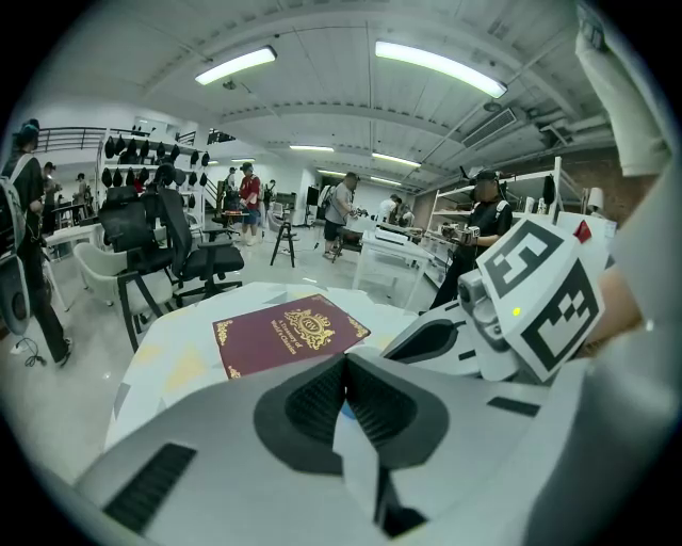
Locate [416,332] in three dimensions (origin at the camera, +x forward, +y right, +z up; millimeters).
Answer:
(150, 78, -60)

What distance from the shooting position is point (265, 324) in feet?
0.76

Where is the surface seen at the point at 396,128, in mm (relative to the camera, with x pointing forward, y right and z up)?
(2411, 1123, 2845)

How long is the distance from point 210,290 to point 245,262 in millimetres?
1133

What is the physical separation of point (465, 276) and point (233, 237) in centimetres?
426.3

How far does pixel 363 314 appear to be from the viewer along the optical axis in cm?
39.5

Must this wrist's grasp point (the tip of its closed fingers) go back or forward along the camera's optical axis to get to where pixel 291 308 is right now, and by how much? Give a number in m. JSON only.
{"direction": "forward", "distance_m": 0.172}

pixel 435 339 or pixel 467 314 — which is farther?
pixel 435 339

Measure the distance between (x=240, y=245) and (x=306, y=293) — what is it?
10.473 feet

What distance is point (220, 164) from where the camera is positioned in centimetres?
458.8

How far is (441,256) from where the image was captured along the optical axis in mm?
2672

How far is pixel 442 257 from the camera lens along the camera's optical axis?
2637 millimetres

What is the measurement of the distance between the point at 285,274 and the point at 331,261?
1.05 meters

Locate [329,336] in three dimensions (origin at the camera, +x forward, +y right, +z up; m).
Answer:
(0.239, -0.015, -0.098)

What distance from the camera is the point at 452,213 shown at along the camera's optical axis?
245.6 cm

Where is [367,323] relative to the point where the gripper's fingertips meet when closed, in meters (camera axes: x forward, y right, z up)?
(0.254, 0.056, -0.065)

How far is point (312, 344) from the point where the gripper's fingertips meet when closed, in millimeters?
127

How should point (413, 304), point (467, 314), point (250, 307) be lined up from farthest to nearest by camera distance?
point (413, 304), point (250, 307), point (467, 314)

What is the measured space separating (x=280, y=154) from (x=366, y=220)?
412.3 cm

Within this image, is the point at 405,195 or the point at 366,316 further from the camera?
the point at 405,195

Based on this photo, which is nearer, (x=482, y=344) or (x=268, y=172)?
(x=482, y=344)

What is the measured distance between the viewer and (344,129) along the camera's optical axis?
2.88m

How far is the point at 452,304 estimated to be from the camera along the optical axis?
14.5 centimetres

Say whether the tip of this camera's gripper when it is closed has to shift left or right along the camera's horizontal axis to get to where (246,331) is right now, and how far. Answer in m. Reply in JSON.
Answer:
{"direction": "left", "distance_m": 0.146}

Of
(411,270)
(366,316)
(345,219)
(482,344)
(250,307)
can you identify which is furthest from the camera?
(345,219)

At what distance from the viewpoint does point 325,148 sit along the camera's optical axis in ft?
10.97

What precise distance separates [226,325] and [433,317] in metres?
0.28
